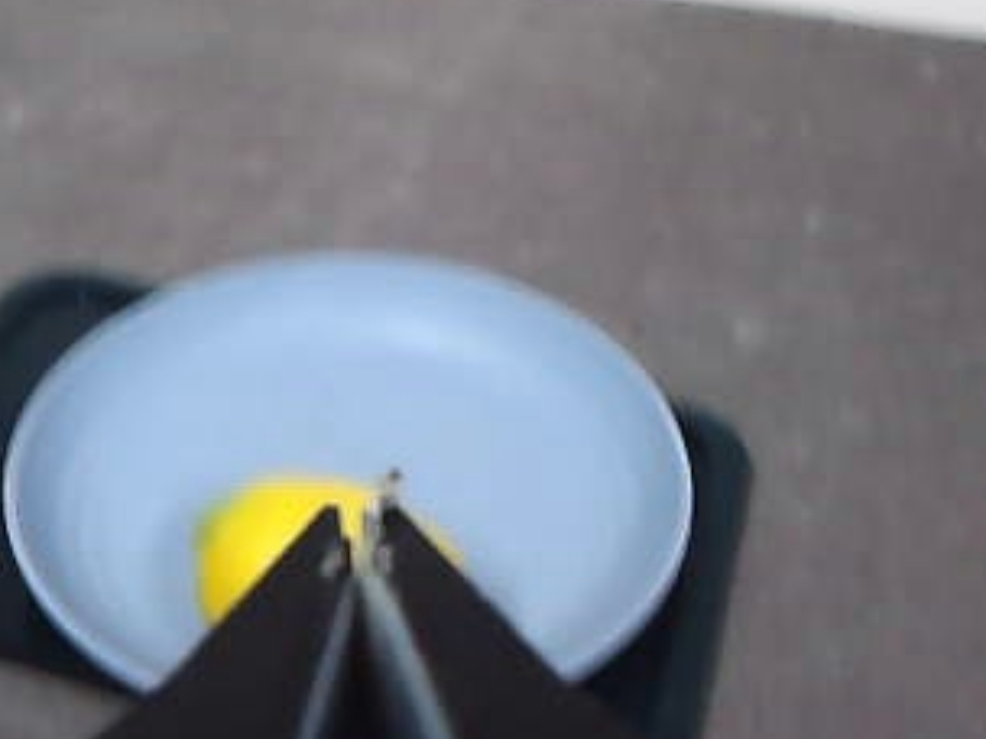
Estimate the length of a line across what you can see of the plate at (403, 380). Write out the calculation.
Real size ~ 19.9 cm
Opposite edges: (3, 478), (684, 458)
Apparent size = sqrt((684 - 3)**2 + (478 - 458)**2) = 681 px
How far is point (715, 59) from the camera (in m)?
0.707
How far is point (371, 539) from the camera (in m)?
0.120
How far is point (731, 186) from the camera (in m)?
0.612
